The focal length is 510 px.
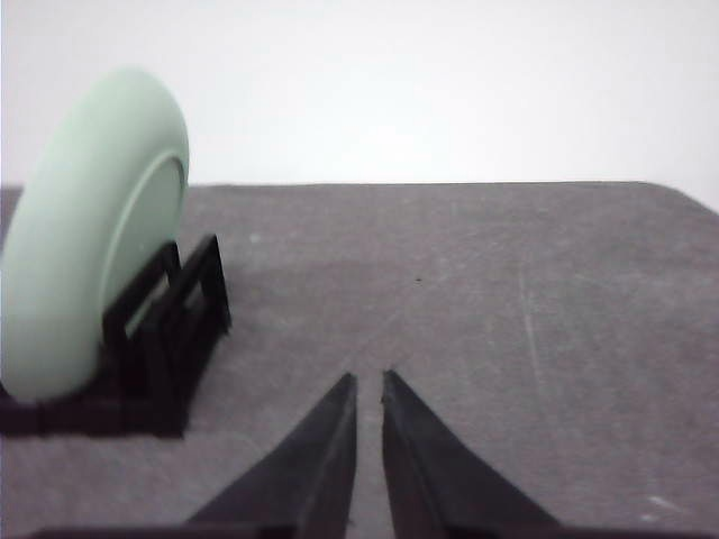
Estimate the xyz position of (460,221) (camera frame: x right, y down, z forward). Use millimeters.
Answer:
(107, -55, 598)

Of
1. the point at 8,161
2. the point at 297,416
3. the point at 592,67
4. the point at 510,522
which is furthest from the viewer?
the point at 8,161

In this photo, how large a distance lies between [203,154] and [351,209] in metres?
0.23

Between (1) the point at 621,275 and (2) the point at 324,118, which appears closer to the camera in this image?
(1) the point at 621,275

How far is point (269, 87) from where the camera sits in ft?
2.17

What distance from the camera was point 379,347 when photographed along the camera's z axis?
1.244ft

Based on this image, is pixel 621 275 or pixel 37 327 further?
pixel 621 275

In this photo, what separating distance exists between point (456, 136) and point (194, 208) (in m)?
0.36

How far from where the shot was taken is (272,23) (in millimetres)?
628

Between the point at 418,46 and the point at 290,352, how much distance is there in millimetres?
447

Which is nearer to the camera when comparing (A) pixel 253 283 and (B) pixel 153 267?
(B) pixel 153 267

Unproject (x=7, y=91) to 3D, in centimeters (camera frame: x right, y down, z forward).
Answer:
(-47.1, -23.0, 66.1)

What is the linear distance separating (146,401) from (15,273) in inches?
4.25

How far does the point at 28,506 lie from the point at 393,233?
404 mm

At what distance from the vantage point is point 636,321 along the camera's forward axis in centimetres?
40.7

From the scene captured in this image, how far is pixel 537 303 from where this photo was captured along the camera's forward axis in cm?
43.2

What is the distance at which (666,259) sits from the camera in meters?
0.50

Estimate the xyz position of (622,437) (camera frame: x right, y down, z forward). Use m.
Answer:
(0.148, 0.099, 0.298)

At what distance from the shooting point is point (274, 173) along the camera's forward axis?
71.3 centimetres

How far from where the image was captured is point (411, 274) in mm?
483

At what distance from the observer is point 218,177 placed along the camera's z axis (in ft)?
2.35

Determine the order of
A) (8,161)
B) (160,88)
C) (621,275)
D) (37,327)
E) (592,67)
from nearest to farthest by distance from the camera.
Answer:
1. (37,327)
2. (160,88)
3. (621,275)
4. (592,67)
5. (8,161)

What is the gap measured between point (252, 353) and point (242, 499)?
0.31 m
